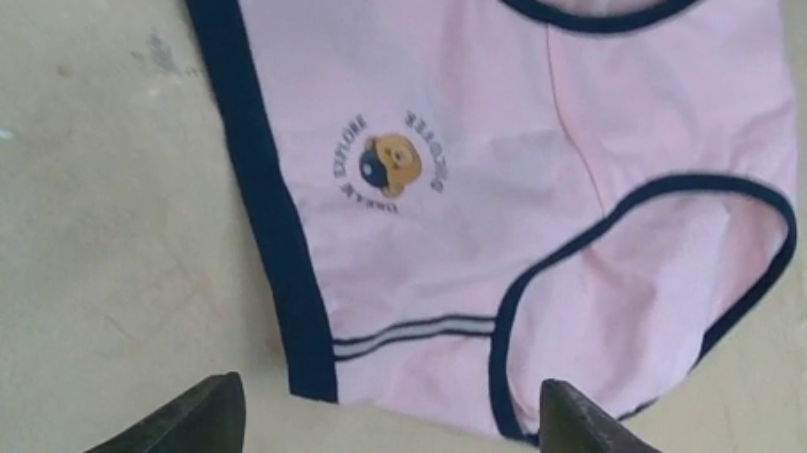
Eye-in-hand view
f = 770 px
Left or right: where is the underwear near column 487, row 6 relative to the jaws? right
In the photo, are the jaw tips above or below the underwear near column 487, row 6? below
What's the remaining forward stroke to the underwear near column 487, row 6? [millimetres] 172
